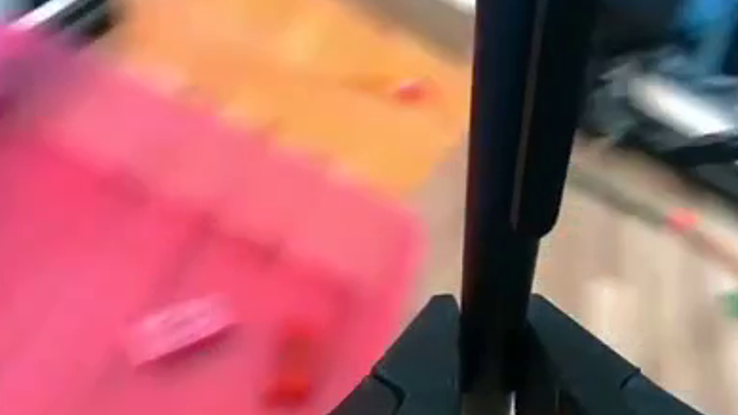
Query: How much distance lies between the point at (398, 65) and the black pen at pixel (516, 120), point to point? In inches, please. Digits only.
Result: 20
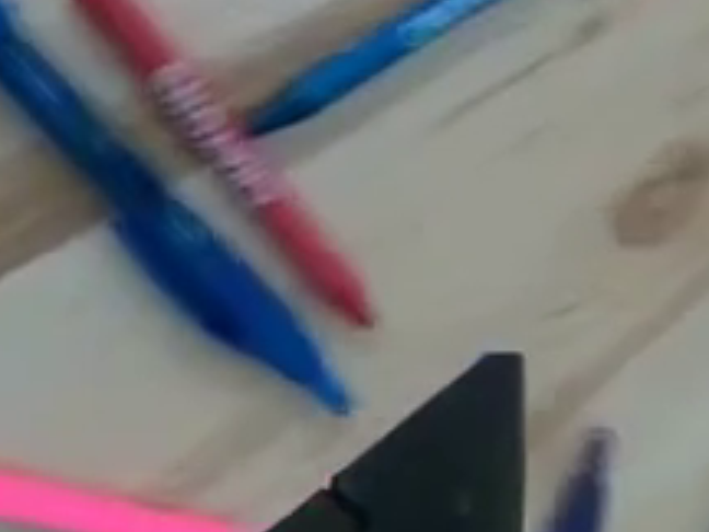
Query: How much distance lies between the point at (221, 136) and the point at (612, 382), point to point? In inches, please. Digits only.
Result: 5
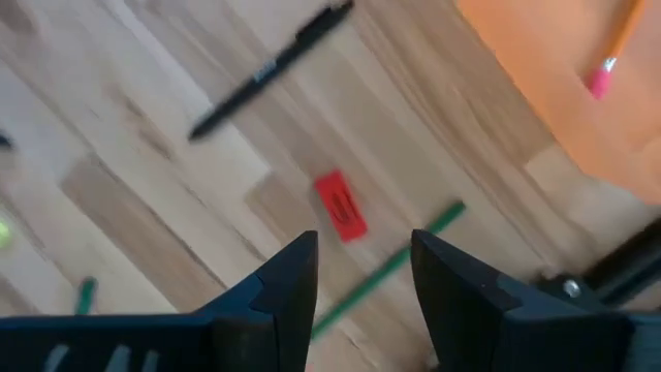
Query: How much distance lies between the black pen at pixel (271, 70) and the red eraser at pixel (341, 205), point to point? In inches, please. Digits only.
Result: 4
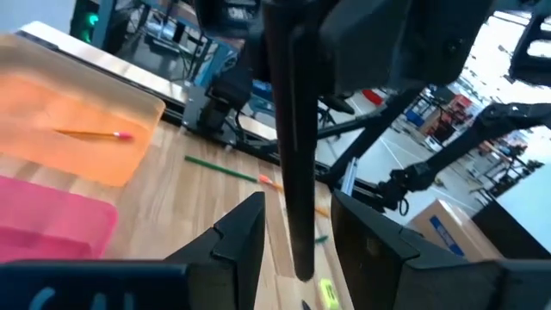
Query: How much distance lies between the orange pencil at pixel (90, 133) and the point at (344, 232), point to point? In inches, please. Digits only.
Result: 19
